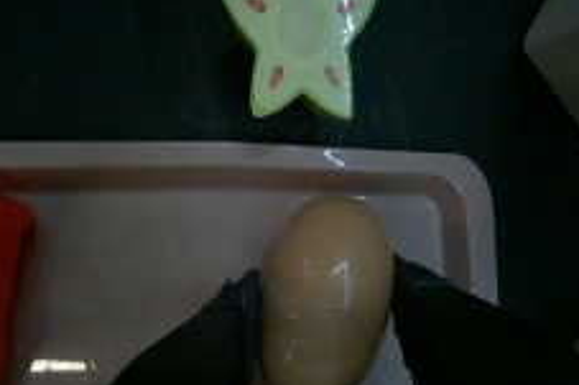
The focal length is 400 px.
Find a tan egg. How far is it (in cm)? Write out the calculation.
Position in the image: (327, 302)
Edge pixels: (263, 309), (388, 309)
Size in pixels = 388 - 263 = 125 px
True size ~ 3.9 cm
Depth = focal length * true size / size in pixels = 400 * 3.9 / 125 = 12.5 cm
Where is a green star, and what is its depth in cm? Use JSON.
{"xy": [299, 14], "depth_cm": 11.9}
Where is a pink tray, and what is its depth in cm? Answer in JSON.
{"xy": [131, 217], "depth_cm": 13.6}
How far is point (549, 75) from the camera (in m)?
0.16
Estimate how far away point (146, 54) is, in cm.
13.7
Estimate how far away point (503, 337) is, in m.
0.09
